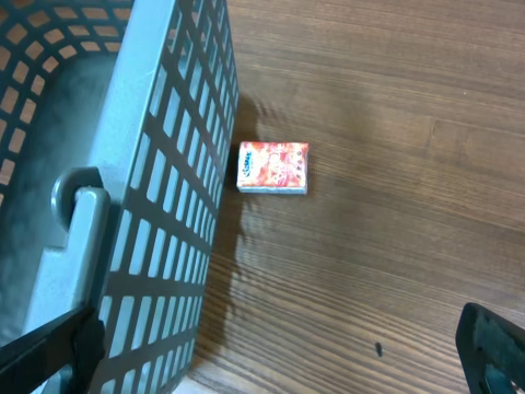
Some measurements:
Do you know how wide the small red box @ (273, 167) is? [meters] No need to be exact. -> 0.07 meters
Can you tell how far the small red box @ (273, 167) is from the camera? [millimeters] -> 371 millimeters
